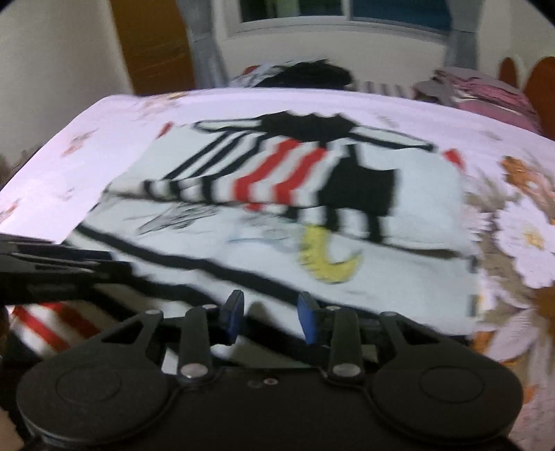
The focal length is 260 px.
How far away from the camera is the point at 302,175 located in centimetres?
26.4

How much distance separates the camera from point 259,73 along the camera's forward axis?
47.10 inches

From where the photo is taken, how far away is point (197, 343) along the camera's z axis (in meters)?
0.069

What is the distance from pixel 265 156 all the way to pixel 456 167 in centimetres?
23.3

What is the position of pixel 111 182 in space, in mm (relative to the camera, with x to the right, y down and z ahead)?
(-230, -78, 317)

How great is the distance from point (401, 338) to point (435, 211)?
183 millimetres

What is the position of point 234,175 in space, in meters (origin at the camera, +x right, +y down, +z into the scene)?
(-0.039, -0.065, 0.272)

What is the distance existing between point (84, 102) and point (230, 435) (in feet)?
8.876

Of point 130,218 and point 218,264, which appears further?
point 130,218

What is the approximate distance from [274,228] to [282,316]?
0.086 meters

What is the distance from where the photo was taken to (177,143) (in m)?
0.366

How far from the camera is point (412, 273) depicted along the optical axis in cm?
18.1

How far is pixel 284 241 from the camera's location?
0.722 ft

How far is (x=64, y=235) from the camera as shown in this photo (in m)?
0.272

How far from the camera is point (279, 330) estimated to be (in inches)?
6.58

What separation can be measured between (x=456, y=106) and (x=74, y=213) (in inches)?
45.19

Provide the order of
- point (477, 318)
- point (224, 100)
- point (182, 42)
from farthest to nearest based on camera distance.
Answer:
point (182, 42)
point (224, 100)
point (477, 318)

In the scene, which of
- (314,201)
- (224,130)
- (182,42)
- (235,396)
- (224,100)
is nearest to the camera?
(235,396)

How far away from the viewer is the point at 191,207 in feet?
0.904

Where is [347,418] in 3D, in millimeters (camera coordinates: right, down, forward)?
(16, 37, 41)

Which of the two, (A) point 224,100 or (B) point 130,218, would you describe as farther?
(A) point 224,100

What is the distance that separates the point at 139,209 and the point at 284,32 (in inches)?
72.32

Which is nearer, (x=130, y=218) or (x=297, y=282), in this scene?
(x=297, y=282)
